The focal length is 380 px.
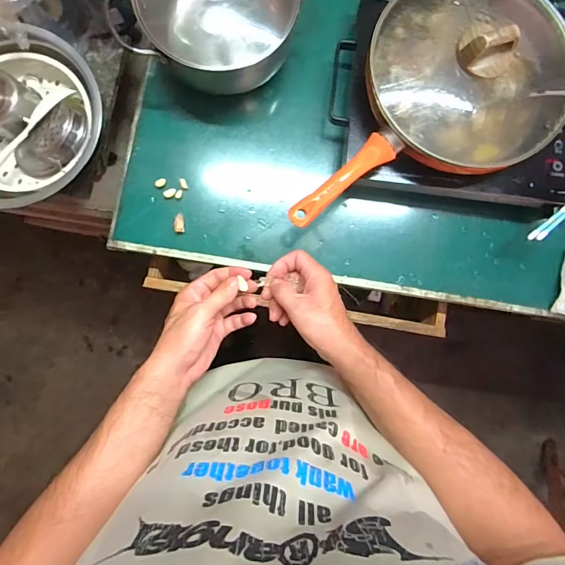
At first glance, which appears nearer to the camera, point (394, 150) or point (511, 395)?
point (394, 150)

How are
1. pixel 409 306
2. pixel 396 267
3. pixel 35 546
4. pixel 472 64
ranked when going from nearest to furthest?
pixel 35 546 → pixel 472 64 → pixel 396 267 → pixel 409 306

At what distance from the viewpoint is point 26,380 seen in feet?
4.798

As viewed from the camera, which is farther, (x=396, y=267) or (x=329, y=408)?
(x=396, y=267)

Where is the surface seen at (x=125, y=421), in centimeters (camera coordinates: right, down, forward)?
(-15.3, 13.2, 39.2)

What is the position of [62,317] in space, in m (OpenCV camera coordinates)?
(-0.802, 0.119, 1.435)

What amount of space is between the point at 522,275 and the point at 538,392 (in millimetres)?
1255

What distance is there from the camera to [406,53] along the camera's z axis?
0.524 metres

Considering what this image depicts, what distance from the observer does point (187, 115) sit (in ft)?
1.935

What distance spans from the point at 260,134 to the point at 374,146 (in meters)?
0.204

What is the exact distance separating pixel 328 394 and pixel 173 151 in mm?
426

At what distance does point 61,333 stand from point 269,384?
129.3cm

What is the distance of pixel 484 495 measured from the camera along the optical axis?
0.355m

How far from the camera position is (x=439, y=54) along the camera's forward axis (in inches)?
20.51

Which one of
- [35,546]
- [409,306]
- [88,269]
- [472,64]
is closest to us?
[35,546]

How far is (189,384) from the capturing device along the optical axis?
42.9 cm

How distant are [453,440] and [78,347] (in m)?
1.394

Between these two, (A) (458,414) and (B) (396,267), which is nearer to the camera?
(B) (396,267)

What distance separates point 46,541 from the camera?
0.349m

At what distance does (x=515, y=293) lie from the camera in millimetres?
630

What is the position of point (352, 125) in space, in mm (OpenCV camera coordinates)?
(104, -236, 547)

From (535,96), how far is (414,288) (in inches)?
13.73

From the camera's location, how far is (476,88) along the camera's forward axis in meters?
0.510
